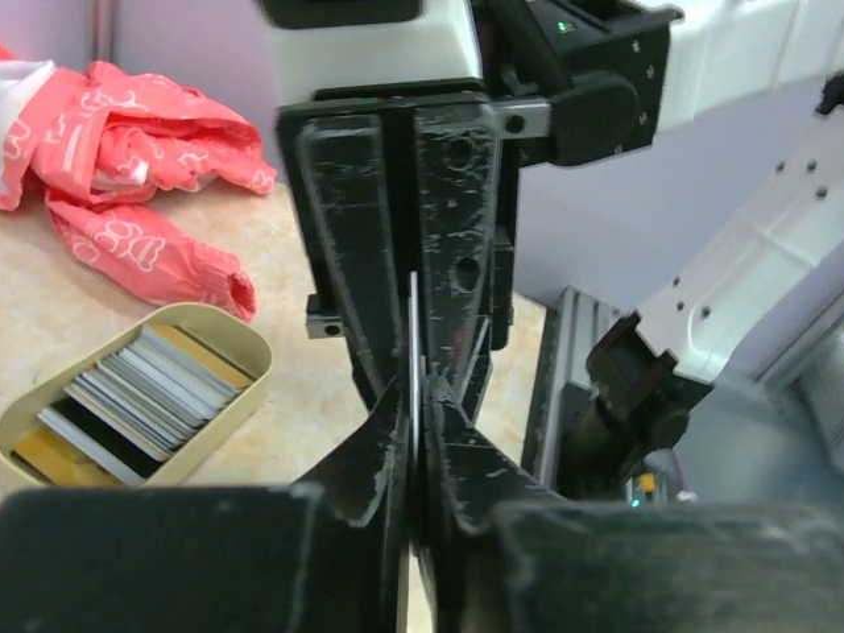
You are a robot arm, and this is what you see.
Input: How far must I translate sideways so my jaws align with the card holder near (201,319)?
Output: 0.175 m left, roughly.
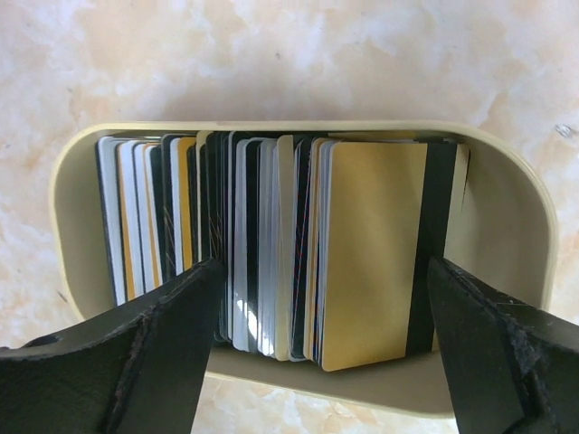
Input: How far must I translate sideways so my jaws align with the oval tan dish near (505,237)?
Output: 0.071 m right, roughly.
